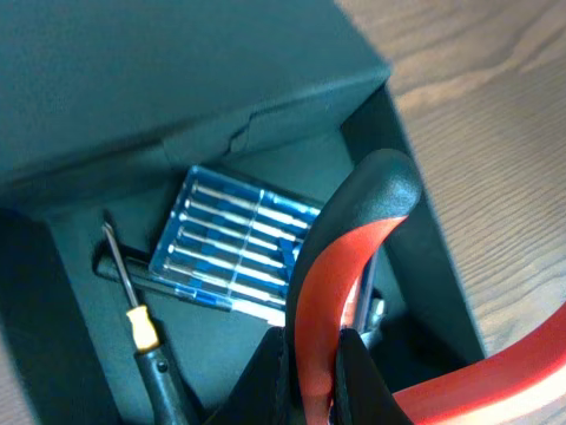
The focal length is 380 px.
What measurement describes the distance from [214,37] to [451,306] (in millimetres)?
193

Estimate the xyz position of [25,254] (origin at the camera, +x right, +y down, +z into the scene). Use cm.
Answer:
(-12.1, 2.0, 19.1)

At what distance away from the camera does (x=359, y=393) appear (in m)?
0.062

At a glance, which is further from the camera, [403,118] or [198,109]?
[403,118]

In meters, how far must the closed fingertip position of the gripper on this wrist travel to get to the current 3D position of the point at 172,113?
0.123

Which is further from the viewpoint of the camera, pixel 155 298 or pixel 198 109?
pixel 155 298

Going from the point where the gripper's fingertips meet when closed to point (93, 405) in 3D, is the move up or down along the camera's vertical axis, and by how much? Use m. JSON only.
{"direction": "down", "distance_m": 0.063}

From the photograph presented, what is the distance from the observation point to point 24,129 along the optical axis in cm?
16.7

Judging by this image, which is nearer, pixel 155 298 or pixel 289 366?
pixel 289 366

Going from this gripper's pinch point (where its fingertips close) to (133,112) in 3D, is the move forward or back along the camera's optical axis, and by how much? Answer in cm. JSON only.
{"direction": "forward", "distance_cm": 7.8}

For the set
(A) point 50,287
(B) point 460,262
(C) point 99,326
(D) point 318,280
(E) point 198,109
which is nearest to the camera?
(D) point 318,280

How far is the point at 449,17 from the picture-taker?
1.007ft

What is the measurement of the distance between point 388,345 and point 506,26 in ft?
0.949

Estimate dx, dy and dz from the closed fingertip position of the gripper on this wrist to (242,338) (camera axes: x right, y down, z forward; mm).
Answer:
(-33, 45, 150)

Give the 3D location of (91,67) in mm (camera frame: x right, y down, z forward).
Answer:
(-89, -68, 187)

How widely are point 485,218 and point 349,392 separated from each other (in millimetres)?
274

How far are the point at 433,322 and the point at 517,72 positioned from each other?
0.234m

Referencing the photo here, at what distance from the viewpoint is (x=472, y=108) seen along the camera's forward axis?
301 mm

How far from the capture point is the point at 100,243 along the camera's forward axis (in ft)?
0.773

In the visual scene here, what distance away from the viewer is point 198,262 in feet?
0.734

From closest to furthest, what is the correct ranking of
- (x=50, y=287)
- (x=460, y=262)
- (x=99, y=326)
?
(x=50, y=287) < (x=99, y=326) < (x=460, y=262)

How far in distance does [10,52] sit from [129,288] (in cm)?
12.9

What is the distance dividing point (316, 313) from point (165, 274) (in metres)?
0.159

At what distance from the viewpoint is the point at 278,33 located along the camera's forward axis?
0.663 ft

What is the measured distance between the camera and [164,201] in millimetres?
244

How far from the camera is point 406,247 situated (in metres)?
0.236

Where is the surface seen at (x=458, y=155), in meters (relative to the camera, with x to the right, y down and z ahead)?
(0.139, -0.046, 0.293)
